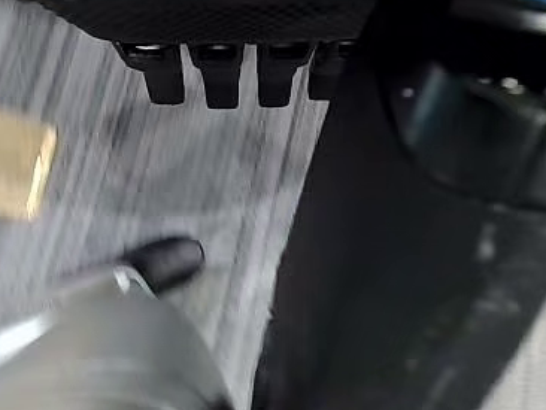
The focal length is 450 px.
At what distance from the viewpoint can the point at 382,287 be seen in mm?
60

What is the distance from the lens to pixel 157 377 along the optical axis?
94 millimetres

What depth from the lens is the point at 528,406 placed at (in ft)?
2.48

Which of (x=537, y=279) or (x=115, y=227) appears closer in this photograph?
(x=537, y=279)

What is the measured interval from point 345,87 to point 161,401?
0.223ft

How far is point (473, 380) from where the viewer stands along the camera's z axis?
67 mm

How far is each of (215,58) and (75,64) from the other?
551 mm

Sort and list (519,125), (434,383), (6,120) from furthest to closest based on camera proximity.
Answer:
1. (6,120)
2. (434,383)
3. (519,125)

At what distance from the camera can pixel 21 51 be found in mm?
568

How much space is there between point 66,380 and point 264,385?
38 millimetres

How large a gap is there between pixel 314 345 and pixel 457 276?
25 mm

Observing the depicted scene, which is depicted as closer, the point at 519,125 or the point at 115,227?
the point at 519,125

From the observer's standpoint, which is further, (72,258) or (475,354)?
(72,258)

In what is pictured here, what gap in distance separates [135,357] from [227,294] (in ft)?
1.76

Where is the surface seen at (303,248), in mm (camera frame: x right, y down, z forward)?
(5, 6, 69)

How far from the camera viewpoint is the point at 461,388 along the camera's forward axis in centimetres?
6.8

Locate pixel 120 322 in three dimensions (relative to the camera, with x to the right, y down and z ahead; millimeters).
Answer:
(-38, 29, 115)

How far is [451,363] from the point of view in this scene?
6.4 centimetres

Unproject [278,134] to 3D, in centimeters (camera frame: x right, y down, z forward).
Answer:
(0.8, -10.3, 65.7)

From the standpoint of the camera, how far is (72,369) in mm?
91

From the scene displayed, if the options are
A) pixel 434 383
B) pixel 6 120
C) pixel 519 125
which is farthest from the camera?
pixel 6 120

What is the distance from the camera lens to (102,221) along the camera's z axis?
589mm

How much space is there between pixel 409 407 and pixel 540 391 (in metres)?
0.84
